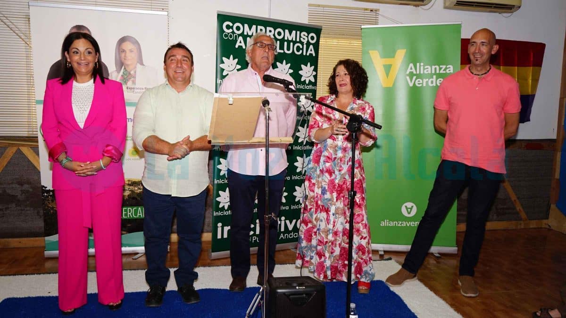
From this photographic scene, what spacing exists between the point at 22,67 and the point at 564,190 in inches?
247

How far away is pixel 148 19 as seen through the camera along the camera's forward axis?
365 centimetres

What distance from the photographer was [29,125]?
13.0 ft

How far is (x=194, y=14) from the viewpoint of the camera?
13.5 feet

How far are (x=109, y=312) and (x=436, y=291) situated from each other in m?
2.42

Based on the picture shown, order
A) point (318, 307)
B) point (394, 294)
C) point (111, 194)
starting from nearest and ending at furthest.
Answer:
point (318, 307) < point (111, 194) < point (394, 294)

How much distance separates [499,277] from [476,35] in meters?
2.06

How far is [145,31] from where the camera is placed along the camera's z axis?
366 centimetres

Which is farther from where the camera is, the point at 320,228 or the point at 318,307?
the point at 320,228

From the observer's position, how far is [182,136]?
102 inches

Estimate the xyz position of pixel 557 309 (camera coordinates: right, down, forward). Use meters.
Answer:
(1.85, 1.01, 2.65)

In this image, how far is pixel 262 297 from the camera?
245 cm

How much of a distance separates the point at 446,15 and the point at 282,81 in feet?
11.5

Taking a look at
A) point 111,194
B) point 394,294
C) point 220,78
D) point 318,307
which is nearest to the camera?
point 318,307

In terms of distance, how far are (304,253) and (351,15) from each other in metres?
2.86

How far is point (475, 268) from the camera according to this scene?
3.63 metres

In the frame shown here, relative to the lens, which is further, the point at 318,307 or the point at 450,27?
the point at 450,27

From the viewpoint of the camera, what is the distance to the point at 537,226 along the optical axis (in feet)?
16.8

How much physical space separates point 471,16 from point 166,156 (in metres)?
4.09

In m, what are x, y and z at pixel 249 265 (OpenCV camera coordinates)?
(-0.26, 0.82, 3.06)

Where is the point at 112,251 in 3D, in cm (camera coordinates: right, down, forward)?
(-111, 61, 257)

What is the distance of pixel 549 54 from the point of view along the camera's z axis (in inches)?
194
